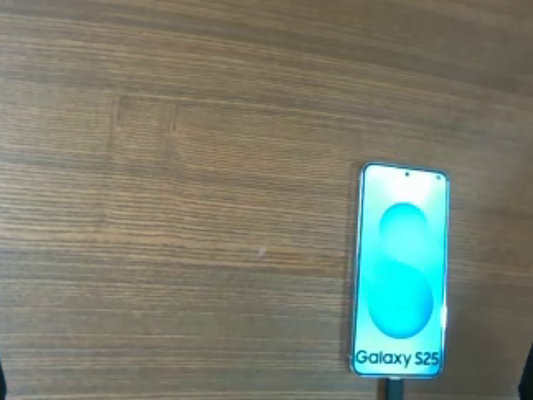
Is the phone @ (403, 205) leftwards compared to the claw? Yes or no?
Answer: No.
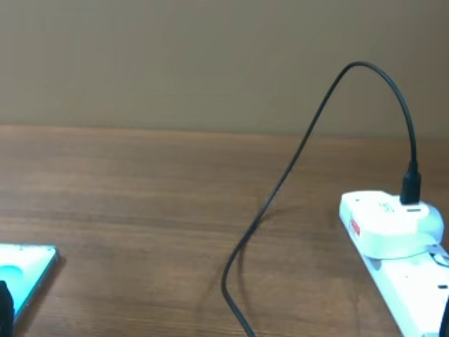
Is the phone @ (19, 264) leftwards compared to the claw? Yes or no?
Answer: Yes.
